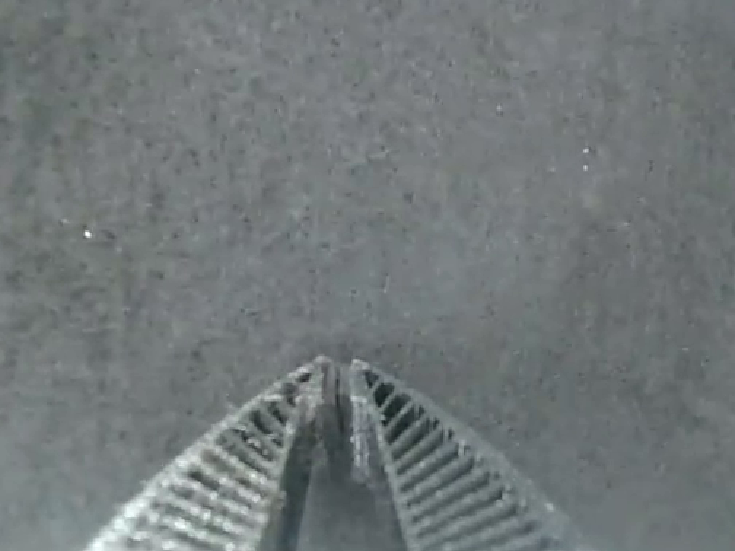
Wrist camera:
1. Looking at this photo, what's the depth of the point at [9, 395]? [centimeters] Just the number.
12.4
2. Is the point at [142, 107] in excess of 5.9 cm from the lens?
Yes.
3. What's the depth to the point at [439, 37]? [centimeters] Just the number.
13.1
